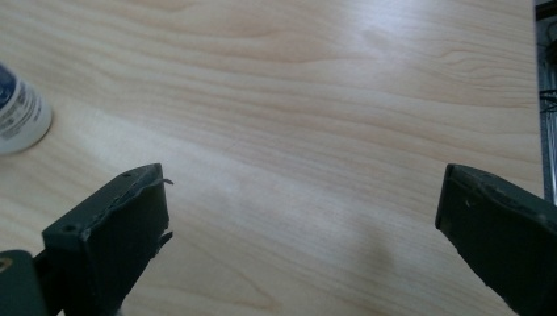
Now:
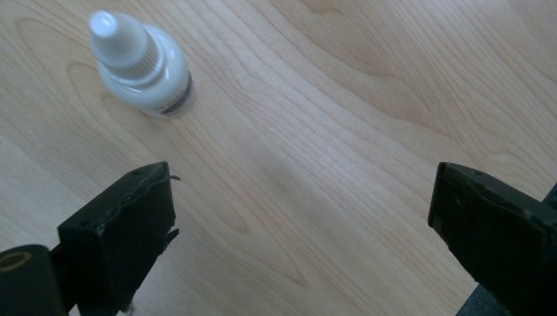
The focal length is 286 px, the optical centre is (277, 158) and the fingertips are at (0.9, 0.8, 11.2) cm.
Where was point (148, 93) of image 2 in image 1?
out of view
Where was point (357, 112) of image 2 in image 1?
[255, 71]
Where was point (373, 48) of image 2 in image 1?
[246, 16]
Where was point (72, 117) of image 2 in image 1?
out of view
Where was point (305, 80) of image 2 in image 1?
[182, 64]
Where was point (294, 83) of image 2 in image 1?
[171, 70]
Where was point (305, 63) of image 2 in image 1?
[177, 51]
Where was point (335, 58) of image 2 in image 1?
[208, 36]
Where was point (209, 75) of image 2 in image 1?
[70, 95]
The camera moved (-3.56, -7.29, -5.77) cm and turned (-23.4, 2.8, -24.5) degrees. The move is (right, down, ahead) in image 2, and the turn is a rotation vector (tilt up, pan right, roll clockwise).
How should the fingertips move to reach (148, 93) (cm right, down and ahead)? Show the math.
In image 1: out of view, so can't triangulate
Estimated depth ≈ 10.1 cm
Right of the camera = (x − centre x) × depth / focal length = (148 − 277) × 10.1 / 286 = -4.6 cm
Down from the camera = (y − centre y) × depth / focal length = (93 − 158) × 10.1 / 286 = -2.3 cm
From the fingertips = (right, down, depth) − fingertips = (-4.6, -2.3, 10.1) − (0.9, 0.8, 11.2) = (-5.5, -3.1, -1.1) cm
Between the fingers? no
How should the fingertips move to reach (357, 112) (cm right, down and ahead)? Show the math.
In image 1: (255, 71)
Lens distortion: small
Corrected for the turn = (255, 71) rotated by (23.4, -2.8, 24.5) degrees = (311, -86)
Shift in y = -86 − 112 = -198 px
Pixels from centre = -86 − 158 = -244 px
Depth = (focal length × move down − pixels from centre × move ahead) / shift = (286 × (-7.29) − (-244) × (-5.77)) / (-198) = (-2084.94 − 1407.88) / (-198) = -3492.82 / (-198) = 17.6 cm
Right of the camera = (x − centre x) × depth / focal length = (357 − 277) × 17.6 / 286 = 4.9 cm
Down from the camera = (y − centre y) × depth / focal length = (112 − 158) × 17.6 / 286 = -2.8 cm
From the fingertips = (right, down, depth) − fingertips = (4.9, -2.8, 17.6) − (0.9, 0.8, 11.2) = (4.0, -3.6, 6.4) cm
Between the fingers? no
